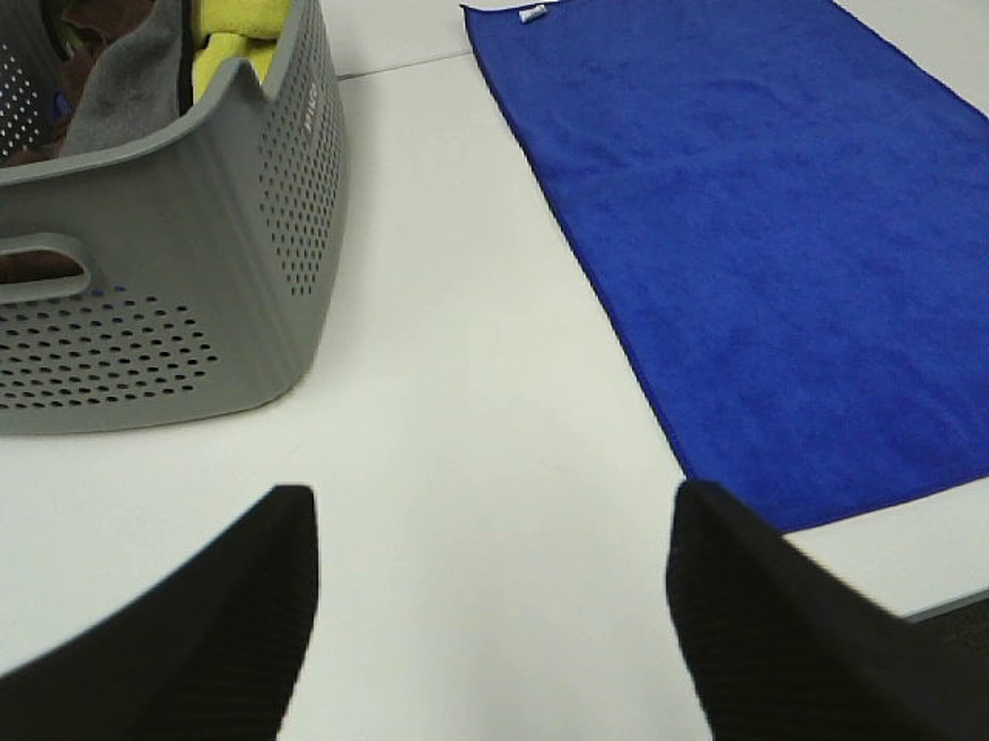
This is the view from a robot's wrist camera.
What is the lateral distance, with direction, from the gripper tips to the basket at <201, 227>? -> From here, 127 mm to the left.
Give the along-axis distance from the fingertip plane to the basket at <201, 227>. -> Something like 240 mm.
